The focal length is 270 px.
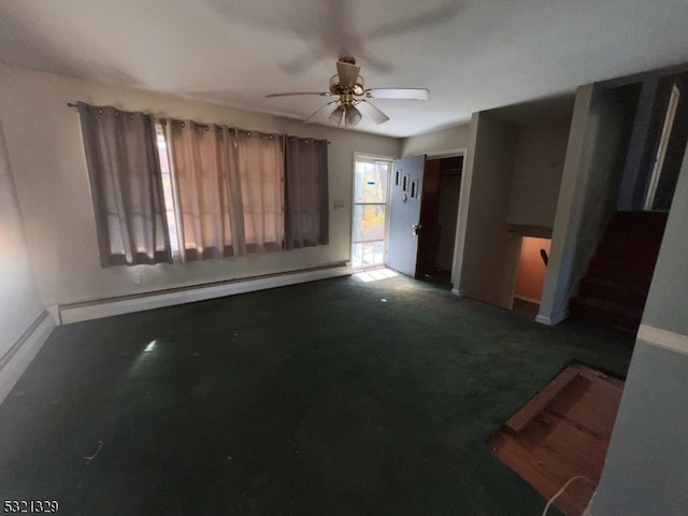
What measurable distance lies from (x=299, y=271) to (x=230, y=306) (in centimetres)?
121

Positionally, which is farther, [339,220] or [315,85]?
[339,220]

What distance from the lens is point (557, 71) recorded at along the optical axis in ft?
7.34

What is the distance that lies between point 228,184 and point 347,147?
2008mm

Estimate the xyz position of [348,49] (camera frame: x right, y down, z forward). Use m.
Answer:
(0.04, -1.53, 1.96)

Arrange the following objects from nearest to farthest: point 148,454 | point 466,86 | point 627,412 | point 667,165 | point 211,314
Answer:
1. point 627,412
2. point 148,454
3. point 466,86
4. point 211,314
5. point 667,165

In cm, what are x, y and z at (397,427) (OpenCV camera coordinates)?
(33, 104, 163)

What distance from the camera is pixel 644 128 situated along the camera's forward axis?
356 cm

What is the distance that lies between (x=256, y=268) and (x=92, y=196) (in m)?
1.89

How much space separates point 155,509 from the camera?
46.3 inches

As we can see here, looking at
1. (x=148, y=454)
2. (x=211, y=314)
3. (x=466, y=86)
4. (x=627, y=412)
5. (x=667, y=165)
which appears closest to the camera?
(x=627, y=412)

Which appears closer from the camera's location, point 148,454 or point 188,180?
point 148,454

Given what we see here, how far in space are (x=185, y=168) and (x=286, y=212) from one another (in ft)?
4.30

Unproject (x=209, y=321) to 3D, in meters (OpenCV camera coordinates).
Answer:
(-1.48, 0.70, 2.92)

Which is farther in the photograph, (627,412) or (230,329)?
(230,329)

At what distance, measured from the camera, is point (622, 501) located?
1062 millimetres

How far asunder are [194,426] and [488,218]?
414cm

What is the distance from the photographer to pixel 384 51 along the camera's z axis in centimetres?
195

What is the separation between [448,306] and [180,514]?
10.3ft

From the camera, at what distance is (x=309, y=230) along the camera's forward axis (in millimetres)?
4109

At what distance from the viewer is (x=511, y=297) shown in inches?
189

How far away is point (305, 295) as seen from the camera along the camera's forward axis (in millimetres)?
3766

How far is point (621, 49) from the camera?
6.23ft
